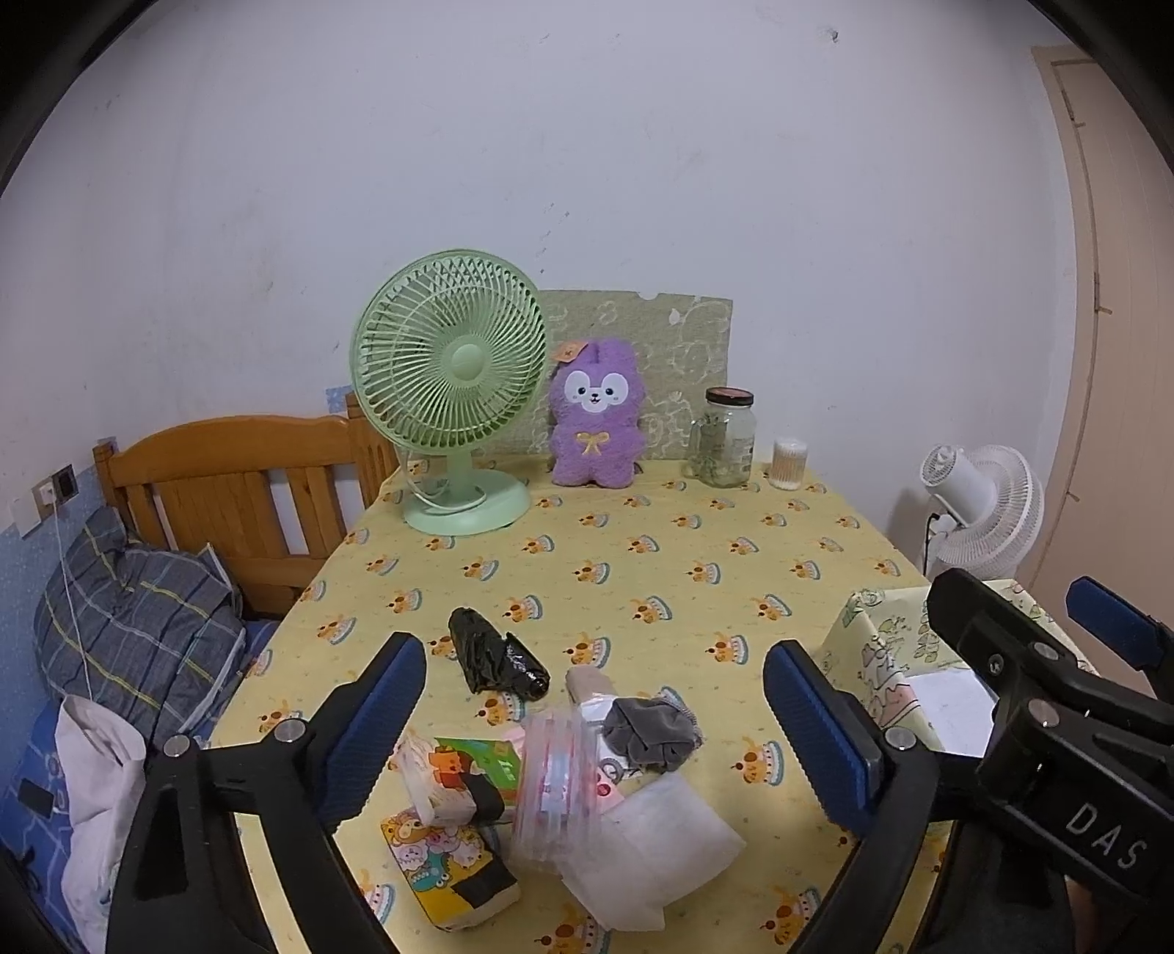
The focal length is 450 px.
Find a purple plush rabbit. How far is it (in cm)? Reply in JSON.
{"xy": [596, 392], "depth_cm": 62.6}
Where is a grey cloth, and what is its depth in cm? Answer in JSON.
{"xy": [654, 733], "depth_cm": 23.3}
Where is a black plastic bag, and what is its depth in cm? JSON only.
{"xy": [495, 660], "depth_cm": 29.0}
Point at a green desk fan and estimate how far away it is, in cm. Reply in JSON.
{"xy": [450, 343], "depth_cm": 39.9}
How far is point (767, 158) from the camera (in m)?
0.530
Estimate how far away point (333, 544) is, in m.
0.771
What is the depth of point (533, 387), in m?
0.496
